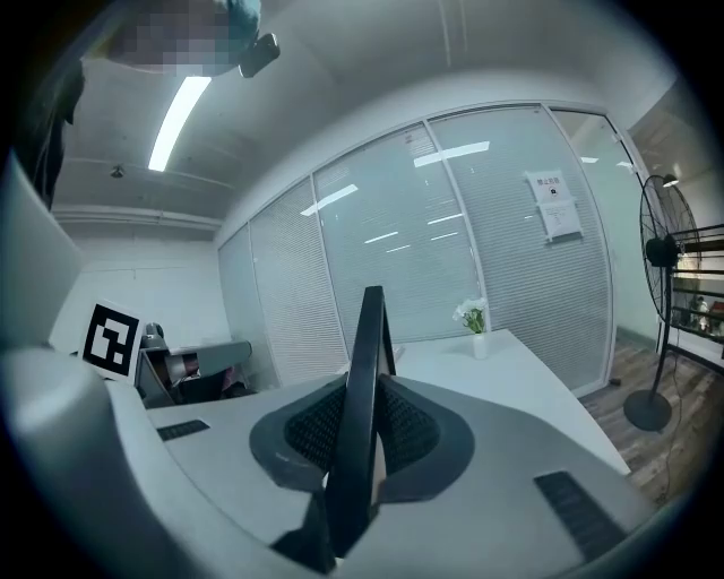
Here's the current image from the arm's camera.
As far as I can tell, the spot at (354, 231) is 1.29 m from the camera.
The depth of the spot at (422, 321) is 1.13 m.
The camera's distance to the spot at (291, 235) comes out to 1.55 m.
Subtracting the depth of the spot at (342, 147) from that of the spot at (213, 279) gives 0.96 m.
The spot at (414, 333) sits 1.16 m from the camera.
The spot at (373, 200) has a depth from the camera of 1.20 m.
